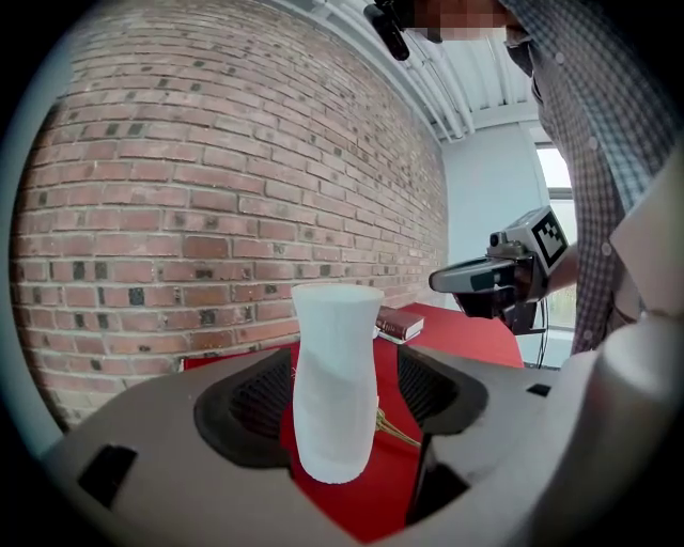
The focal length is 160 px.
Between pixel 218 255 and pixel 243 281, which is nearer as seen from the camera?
pixel 218 255

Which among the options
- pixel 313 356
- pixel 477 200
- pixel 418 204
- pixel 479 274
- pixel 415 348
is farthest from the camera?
pixel 477 200

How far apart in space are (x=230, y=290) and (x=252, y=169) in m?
0.330

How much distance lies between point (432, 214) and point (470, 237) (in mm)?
717

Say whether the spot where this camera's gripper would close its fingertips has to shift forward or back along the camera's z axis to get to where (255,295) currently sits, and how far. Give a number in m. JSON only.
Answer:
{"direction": "forward", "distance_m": 0.296}

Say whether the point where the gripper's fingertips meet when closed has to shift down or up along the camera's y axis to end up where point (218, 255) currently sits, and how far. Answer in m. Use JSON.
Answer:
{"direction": "up", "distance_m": 0.092}

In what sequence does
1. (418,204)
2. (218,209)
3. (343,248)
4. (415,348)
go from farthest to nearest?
(418,204) → (343,248) → (218,209) → (415,348)

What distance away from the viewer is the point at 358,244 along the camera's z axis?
659 millimetres

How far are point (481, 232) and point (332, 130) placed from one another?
1.797m

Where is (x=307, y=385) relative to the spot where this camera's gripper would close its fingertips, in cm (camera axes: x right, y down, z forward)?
(-3.9, 4.2, 0.8)

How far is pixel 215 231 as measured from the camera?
12.85 inches

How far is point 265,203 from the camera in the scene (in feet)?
1.318

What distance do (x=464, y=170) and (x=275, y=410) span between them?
7.764 ft

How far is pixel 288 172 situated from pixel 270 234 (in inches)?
7.95

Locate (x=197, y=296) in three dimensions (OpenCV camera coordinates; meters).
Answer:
(-0.350, 0.059, 0.306)

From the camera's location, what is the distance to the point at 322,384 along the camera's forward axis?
0.371 ft

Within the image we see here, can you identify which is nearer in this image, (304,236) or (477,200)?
(304,236)

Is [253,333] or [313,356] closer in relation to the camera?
[313,356]

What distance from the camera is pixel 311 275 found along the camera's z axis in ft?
1.713

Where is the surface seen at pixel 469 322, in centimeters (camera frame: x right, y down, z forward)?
(60.2, 24.2, 64.0)

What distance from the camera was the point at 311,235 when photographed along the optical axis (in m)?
0.510

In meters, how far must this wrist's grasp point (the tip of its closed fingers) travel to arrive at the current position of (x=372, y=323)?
0.027

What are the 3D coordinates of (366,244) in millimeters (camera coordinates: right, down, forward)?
(96, -120, 690)

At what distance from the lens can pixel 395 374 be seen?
0.346 meters

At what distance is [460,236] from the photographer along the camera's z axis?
158.7 cm

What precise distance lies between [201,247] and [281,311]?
277mm

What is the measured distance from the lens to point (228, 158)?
1.038 ft
